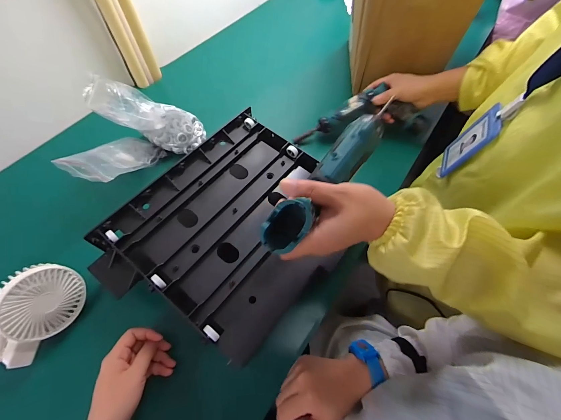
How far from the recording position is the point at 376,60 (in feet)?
2.035

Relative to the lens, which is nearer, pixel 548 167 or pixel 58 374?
pixel 548 167

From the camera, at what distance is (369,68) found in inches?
25.07

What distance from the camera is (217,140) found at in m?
0.483

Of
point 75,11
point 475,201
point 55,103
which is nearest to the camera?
point 475,201

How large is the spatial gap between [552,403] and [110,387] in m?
0.431

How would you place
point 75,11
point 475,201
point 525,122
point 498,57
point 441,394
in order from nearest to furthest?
point 441,394 < point 525,122 < point 475,201 < point 498,57 < point 75,11

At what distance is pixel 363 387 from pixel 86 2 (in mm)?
862

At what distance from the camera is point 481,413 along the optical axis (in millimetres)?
215

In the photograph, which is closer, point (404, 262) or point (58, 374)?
point (404, 262)

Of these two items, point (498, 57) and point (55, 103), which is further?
point (55, 103)

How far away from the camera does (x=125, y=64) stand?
679 millimetres

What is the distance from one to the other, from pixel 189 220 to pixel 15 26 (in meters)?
0.546

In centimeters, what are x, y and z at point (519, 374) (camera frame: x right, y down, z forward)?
(18.9, 13.1, 21.3)

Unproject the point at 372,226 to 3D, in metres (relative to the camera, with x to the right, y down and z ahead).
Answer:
(0.096, 0.017, 0.280)

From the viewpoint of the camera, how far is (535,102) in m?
0.317

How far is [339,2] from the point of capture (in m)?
1.094

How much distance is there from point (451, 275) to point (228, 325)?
0.878ft

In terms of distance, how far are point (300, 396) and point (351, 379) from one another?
76mm

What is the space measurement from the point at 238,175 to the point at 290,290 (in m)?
0.208

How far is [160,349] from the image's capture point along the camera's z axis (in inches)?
15.60

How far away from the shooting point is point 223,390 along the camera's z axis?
392mm

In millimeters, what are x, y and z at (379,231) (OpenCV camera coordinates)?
(104, 23, 283)
